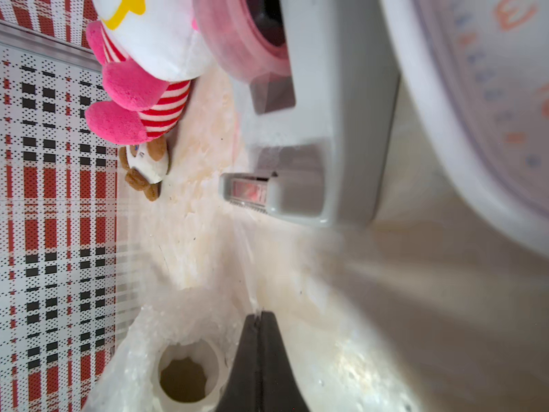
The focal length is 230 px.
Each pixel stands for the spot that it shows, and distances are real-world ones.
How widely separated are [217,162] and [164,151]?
9.9cm

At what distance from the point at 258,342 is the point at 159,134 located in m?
0.208

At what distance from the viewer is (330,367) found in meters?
0.107

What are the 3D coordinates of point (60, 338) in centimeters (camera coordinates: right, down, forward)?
(-56.6, 32.6, 56.8)

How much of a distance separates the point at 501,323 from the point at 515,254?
1.8 cm

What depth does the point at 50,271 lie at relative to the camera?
1.772 ft

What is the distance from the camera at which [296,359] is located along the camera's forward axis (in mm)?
122

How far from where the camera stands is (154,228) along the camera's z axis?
315 millimetres

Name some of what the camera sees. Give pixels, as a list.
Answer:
- thin clear strip [244, 256]

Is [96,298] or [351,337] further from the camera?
[96,298]

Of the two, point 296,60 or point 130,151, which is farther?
point 130,151

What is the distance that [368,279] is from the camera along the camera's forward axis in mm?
95

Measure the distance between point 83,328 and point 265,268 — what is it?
751 millimetres

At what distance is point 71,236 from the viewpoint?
561 mm

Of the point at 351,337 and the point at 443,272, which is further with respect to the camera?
the point at 351,337

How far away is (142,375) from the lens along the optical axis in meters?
0.115

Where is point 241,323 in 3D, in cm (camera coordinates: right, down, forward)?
(-2.3, 7.4, 15.5)

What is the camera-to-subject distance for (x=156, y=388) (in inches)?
4.54
